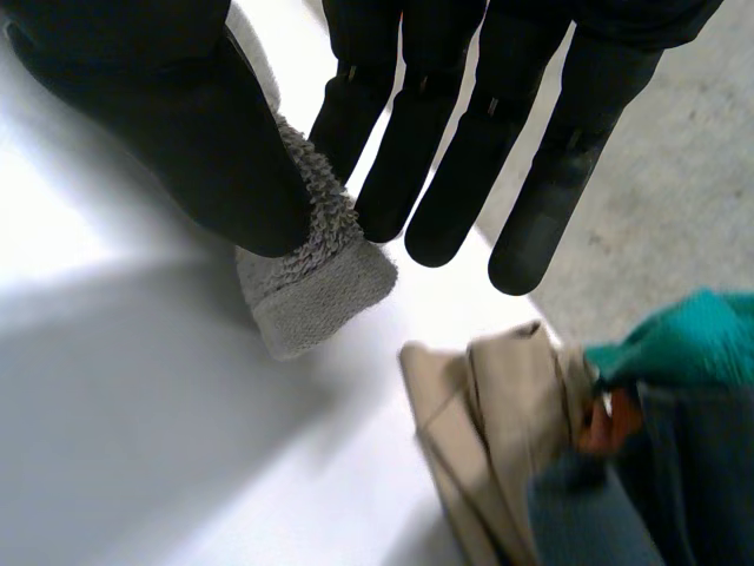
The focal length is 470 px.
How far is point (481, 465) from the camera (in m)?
0.207
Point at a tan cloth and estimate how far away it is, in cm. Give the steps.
Pixel: (498, 409)
Opposite edges: (429, 461), (577, 436)
Size in pixels = sqrt((577 - 429)**2 + (461 - 436)**2) = 150 px
Actual size ~ 6.7 cm
Distance = focal length * actual size / size in pixels = 470 * 6.7 / 150 = 21.0 cm
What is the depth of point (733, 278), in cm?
50.0
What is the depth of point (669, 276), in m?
0.526
